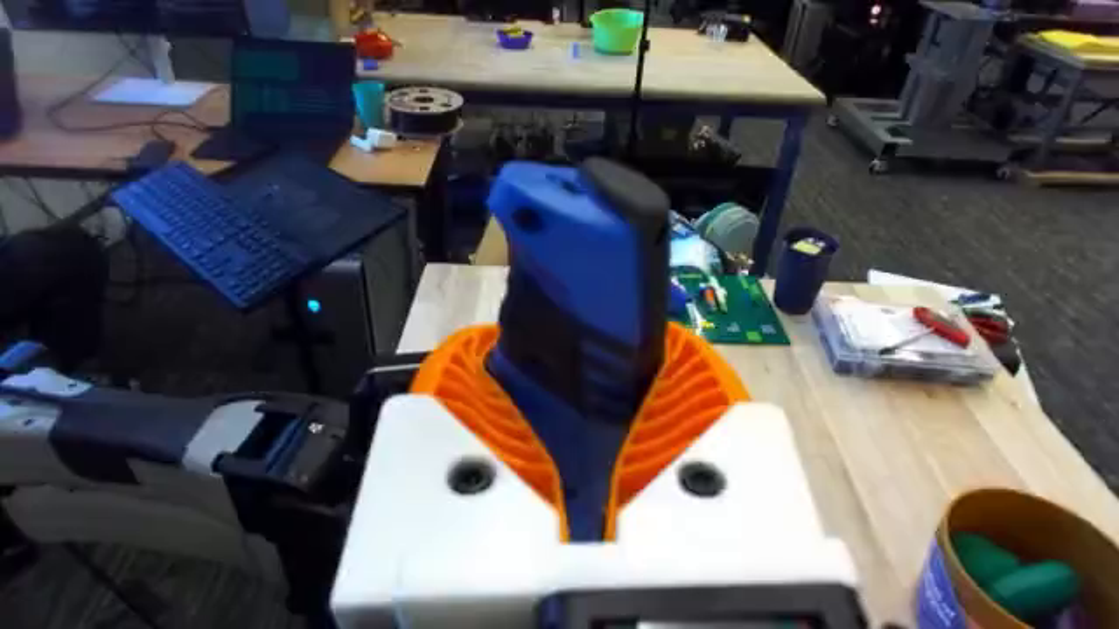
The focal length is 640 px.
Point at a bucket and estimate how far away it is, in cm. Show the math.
Pixel: (612, 37)
Edges: (593, 32), (640, 32)
Apparent size = 640 − 593 = 47 px
True size ≈ 17.6 cm
Distance = focal length × true size ÷ apparent size = 640 × 17.6 ÷ 47 = 239.7 cm
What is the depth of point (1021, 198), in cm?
335.7
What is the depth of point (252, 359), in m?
2.051
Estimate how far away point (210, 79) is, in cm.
188.1
